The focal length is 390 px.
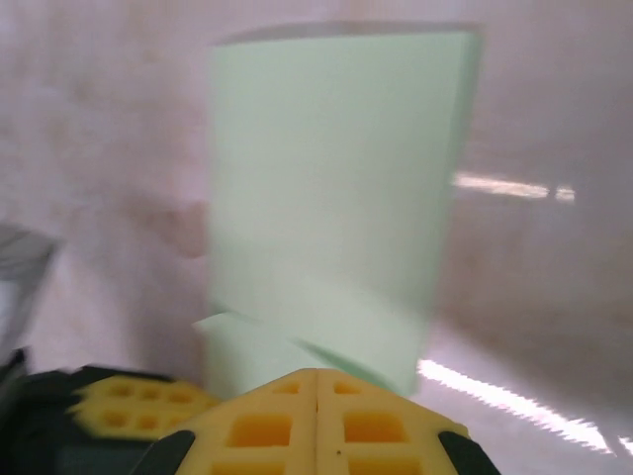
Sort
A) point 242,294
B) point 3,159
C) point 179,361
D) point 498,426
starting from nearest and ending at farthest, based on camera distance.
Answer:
point 498,426 → point 242,294 → point 179,361 → point 3,159

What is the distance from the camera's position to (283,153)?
0.132m

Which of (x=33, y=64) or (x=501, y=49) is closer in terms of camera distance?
(x=501, y=49)

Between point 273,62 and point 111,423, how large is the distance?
0.141 metres

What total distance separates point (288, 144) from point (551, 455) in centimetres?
11.5

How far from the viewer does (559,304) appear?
3.57 inches

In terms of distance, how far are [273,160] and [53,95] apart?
0.577 ft

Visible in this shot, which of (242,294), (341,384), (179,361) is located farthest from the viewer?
(179,361)

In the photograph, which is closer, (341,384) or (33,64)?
(341,384)

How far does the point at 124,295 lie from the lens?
0.213m

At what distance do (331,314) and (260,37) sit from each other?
0.315 feet

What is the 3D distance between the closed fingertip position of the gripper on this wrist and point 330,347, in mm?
40

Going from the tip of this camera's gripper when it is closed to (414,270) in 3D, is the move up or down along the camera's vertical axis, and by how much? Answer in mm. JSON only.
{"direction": "up", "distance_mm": 27}

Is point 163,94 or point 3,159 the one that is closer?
point 163,94

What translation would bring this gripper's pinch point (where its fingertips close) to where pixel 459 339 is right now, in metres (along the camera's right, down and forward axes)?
(0.038, -0.008, 0.013)

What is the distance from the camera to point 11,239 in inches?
4.66

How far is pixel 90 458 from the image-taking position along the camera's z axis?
124mm

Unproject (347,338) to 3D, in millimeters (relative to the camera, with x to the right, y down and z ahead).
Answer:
(10, 32, 128)

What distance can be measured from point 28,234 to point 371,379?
0.123 metres

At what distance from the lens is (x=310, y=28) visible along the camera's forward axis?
0.118 metres

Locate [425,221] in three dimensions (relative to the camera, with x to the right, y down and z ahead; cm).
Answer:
(3.0, -0.6, 10.7)

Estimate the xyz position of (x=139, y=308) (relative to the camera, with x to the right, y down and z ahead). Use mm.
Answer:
(-94, 35, 205)

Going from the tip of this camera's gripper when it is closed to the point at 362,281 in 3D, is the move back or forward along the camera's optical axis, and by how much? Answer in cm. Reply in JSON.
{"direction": "forward", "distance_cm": 2.8}

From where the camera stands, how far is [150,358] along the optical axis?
0.678 feet

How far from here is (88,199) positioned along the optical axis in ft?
0.722

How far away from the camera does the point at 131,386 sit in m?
0.161

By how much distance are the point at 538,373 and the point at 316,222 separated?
0.075 metres
